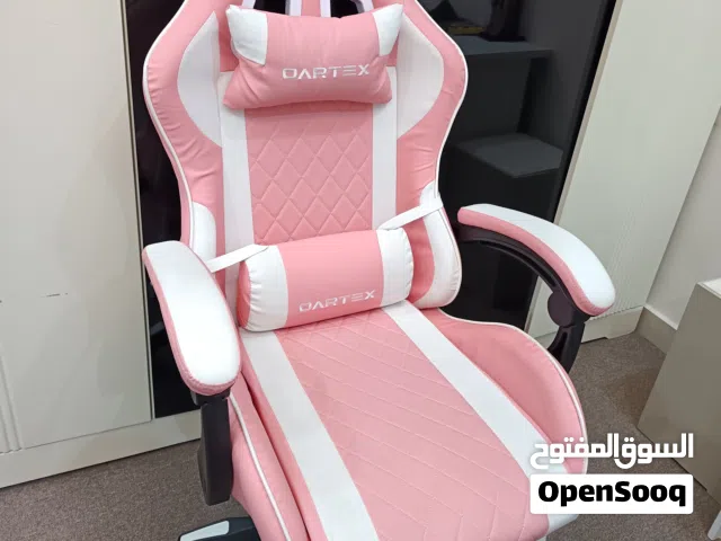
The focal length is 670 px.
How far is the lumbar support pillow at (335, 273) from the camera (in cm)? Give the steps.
Edge pixels: (237, 295), (413, 260)
True size ≈ 31.3 cm
Apparent size = √((413 − 237)² + (295 − 260)²) = 179 px
Depth = focal length × true size ÷ apparent size = 670 × 31.3 ÷ 179 = 117.2 cm
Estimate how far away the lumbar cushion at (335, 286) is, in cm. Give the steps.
Edge pixels: (237, 295), (413, 260)
True size ≈ 31.3 cm
Apparent size = √((413 − 237)² + (295 − 260)²) = 179 px
Depth = focal length × true size ÷ apparent size = 670 × 31.3 ÷ 179 = 117.2 cm
